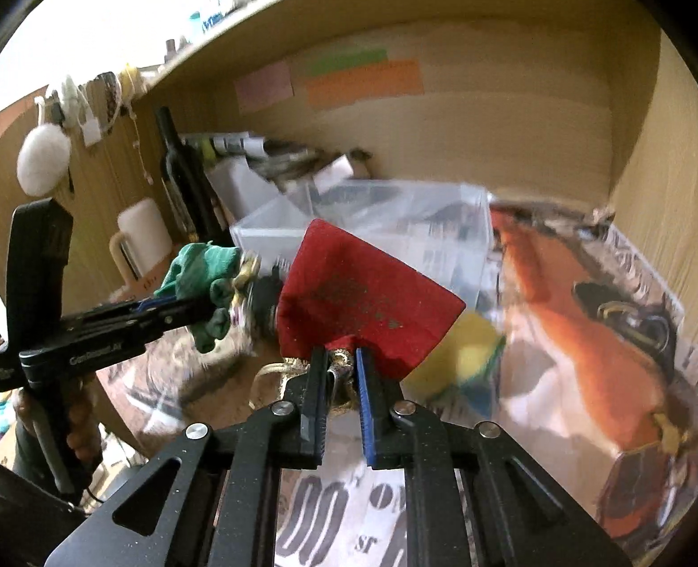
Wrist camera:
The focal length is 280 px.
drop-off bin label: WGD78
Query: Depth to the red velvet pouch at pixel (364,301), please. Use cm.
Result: 11.5
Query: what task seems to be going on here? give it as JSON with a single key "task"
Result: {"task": "picking up and moving a red pouch"}
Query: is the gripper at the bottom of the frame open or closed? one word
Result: closed
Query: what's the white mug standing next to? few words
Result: a dark bottle
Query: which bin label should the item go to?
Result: The item should go to the bin labelled WGD78.
